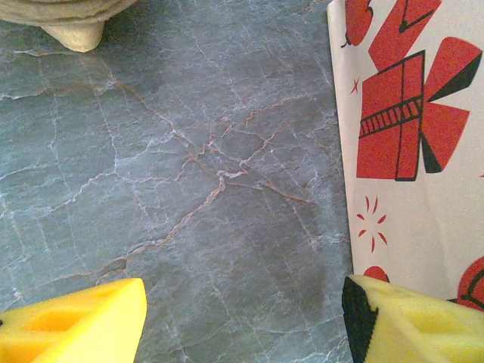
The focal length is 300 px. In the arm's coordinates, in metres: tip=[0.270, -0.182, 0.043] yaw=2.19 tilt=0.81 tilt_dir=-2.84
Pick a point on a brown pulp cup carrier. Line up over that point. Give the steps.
Brown pulp cup carrier: at (74, 22)
Where the gripper would land: (218, 288)
Error right in the picture ≈ -0.058 m
Error up in the picture ≈ 0.081 m
Picture right, in the arm's axes = (cos(yaw), sin(yaw)) = (cos(2.19), sin(2.19)) = (-0.580, 0.814)
Picture up, in the arm's axes = (-sin(yaw), cos(yaw)) = (-0.814, -0.580)
Move = error right * picture right + error up * picture up = -0.058 * (-0.580, 0.814) + 0.081 * (-0.814, -0.580) = (-0.032, -0.094) m
Goal = tip + move = (0.270, -0.182) + (-0.032, -0.094) = (0.238, -0.276) m
Length of the move = sqrt((-0.032)^2 + (-0.094)^2) = 0.099 m
Lined up before the move (within 0.02 m)? 0.099 >= 0.02, so no
